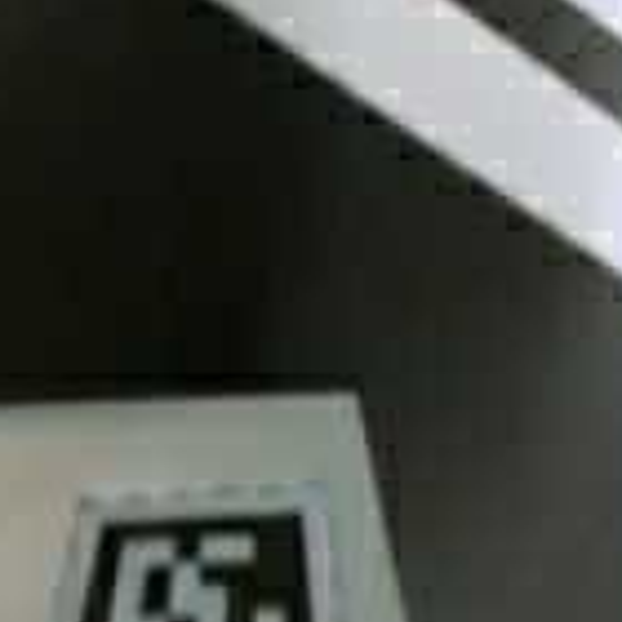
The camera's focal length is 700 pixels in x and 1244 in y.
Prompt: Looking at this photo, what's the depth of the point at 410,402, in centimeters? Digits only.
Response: 10.9

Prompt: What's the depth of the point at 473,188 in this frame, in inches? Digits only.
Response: 4.1

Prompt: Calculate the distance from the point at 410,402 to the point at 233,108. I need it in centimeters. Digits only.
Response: 3.7

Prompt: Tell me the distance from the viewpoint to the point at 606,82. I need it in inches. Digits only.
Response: 4.0

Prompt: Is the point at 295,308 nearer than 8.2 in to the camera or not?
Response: Yes

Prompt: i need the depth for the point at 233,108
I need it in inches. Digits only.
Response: 3.8

